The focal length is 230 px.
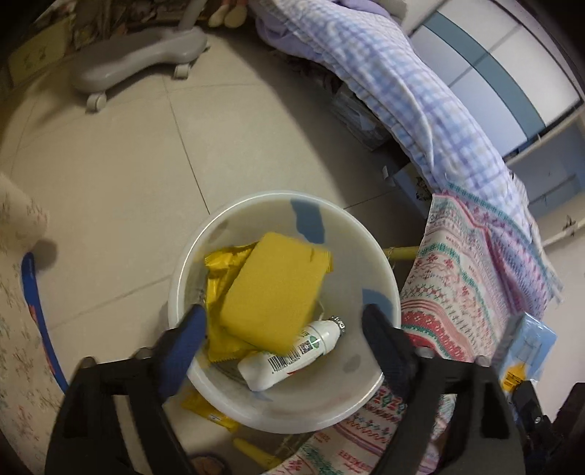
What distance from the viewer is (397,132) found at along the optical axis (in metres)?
0.48

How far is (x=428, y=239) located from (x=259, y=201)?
278 mm

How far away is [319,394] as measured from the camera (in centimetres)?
16.0

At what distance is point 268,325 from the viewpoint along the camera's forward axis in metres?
0.17

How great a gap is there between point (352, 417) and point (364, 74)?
2.383 feet

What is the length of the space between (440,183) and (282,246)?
460mm

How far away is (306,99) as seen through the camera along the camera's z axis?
0.78 metres

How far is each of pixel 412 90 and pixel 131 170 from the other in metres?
0.72

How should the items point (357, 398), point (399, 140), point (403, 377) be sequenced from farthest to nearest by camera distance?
point (399, 140) > point (357, 398) > point (403, 377)

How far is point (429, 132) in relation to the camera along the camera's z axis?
402 mm

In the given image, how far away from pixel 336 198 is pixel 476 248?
42.4 cm

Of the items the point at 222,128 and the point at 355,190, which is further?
the point at 355,190

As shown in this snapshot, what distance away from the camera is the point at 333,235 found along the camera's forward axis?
0.21m

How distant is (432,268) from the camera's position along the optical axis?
0.25 meters

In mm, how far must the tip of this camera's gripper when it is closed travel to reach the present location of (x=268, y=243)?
78

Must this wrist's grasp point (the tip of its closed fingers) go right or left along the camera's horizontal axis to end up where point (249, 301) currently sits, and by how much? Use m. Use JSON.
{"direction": "left", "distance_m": 0.029}

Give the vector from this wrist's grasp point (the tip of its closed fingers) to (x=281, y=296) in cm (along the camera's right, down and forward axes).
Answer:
(-0.4, 0.5, 4.7)

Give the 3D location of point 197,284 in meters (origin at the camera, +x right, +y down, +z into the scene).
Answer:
(-0.065, 0.028, 0.154)

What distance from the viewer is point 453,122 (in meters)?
0.37

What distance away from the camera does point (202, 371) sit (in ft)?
0.37

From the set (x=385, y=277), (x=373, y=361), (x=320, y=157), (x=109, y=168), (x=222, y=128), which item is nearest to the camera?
(x=373, y=361)

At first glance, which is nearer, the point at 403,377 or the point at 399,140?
the point at 403,377

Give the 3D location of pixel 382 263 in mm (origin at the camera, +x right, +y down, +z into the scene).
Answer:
(89, 16, 194)

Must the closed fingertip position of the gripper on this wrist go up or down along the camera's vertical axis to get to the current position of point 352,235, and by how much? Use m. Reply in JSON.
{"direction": "up", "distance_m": 0.045}

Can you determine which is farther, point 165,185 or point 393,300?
point 165,185

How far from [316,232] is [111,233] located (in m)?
0.42

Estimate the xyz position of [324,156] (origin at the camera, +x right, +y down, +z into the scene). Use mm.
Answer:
(124, -293, 688)
